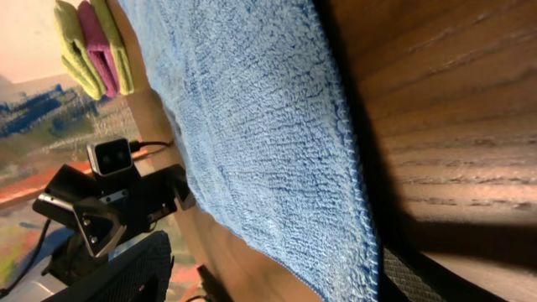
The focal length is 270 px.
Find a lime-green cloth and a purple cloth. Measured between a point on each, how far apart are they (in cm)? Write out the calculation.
Lime-green cloth: at (103, 13), depth ~ 47.8 cm
Purple cloth: at (97, 45), depth ~ 46.9 cm
Offset across the image ~ 6.2 cm
Depth offset = 47.8 - 46.9 = 0.9 cm
Straight-line distance = sqrt(offset across the image**2 + depth offset**2) = sqrt(6.2**2 + 0.9**2) = 6.3 cm
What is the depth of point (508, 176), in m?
0.052
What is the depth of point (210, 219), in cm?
36.0
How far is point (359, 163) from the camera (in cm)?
8.5
